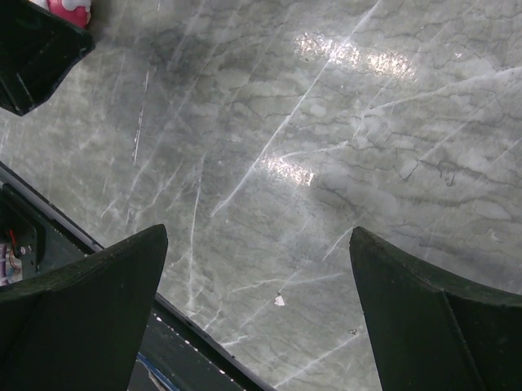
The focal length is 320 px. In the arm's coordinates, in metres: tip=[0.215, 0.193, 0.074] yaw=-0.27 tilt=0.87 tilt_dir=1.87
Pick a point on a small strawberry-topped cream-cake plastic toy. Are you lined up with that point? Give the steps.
Small strawberry-topped cream-cake plastic toy: pixel (75, 12)
Going straight down, the gripper lands at: (314, 208)
Gap right in the picture ≈ -0.208 m
Gap up in the picture ≈ 0.147 m
Picture right, in the arm's axes = (cos(yaw), sin(yaw)) = (cos(-0.27), sin(-0.27)) = (0.964, -0.267)
Picture up, in the arm's axes = (-sin(yaw), cos(yaw)) = (0.267, 0.964)
Move = gap right × picture right + gap up × picture up = -0.208 × (0.964, -0.267) + 0.147 × (0.267, 0.964) = (-0.161, 0.197) m
New position = tip + move = (0.215, 0.193) + (-0.161, 0.197) = (0.054, 0.390) m
Distance to move = √((-0.161)² + 0.197²) = 0.254 m
Lined up (within 0.02 m)? 0.254 ≥ 0.02, so no
